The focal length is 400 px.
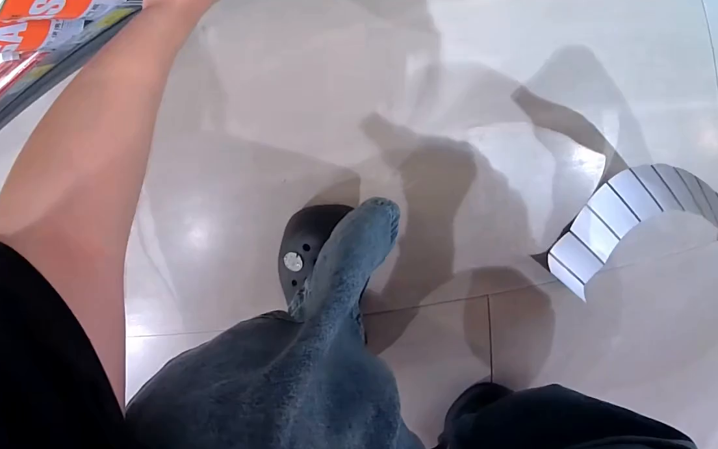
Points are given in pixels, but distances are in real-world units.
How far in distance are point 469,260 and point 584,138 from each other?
208mm

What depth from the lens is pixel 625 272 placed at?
0.454 metres

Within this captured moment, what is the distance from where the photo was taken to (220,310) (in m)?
0.545

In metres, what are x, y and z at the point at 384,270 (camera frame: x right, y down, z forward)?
(0.032, 0.057, 0.499)

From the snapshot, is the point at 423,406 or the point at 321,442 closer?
the point at 321,442

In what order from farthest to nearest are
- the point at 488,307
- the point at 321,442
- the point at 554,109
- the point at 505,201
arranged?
the point at 488,307 → the point at 505,201 → the point at 554,109 → the point at 321,442

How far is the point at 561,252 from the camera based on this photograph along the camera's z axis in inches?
18.33

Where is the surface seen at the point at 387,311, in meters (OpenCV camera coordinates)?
(0.039, 0.114, 0.518)

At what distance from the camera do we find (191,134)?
18.32 inches

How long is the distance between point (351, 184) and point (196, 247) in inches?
9.18

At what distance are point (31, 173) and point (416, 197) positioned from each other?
391 millimetres

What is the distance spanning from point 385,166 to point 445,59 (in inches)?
5.53

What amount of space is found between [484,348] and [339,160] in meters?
0.325

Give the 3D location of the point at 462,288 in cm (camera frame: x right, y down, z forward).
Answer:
(13.4, 8.0, 49.8)

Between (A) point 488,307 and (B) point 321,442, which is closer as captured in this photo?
(B) point 321,442

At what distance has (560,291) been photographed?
0.483m

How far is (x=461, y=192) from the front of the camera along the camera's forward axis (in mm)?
454

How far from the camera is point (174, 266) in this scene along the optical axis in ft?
1.755

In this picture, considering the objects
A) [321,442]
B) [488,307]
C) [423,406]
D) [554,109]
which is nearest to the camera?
[321,442]

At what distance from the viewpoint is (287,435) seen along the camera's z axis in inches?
4.87

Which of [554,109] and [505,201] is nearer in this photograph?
[554,109]

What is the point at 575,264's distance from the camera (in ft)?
1.530

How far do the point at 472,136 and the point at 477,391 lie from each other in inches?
14.71
